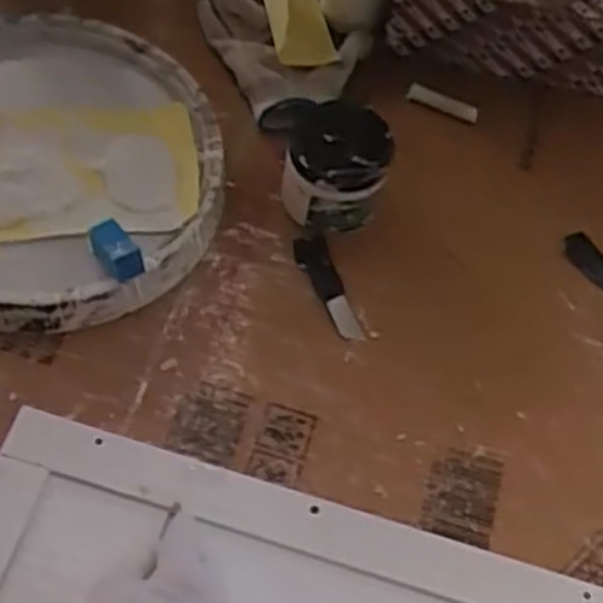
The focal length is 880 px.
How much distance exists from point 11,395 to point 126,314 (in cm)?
10.8

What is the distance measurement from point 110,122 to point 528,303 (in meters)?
0.386

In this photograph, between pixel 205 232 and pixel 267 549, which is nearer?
pixel 267 549

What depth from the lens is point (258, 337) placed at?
68.5 centimetres

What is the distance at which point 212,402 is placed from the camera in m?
0.649

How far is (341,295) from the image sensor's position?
69.2 cm

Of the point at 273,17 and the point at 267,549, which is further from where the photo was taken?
the point at 273,17

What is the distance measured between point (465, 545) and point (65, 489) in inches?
10.94

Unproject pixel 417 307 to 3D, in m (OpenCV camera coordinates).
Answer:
(0.090, 0.005, 0.701)

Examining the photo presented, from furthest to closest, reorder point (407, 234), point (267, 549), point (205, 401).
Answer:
1. point (407, 234)
2. point (205, 401)
3. point (267, 549)

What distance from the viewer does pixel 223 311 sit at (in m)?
0.693

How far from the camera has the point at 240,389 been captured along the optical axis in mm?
655

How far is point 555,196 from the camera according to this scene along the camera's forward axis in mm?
768

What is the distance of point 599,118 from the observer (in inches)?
30.63

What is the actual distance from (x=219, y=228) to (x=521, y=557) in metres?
0.342

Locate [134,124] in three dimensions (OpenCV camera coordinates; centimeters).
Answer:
(-14.4, -15.2, 76.2)

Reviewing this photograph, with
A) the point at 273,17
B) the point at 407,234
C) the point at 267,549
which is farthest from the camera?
the point at 273,17

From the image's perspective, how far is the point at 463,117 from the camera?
0.802m

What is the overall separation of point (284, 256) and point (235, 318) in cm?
6.8

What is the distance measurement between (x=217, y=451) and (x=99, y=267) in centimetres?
17.2

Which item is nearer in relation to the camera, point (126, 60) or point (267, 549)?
point (267, 549)

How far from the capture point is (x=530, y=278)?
28.27 inches

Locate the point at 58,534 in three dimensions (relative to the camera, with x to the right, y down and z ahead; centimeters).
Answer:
(-16.3, 15.6, 57.8)
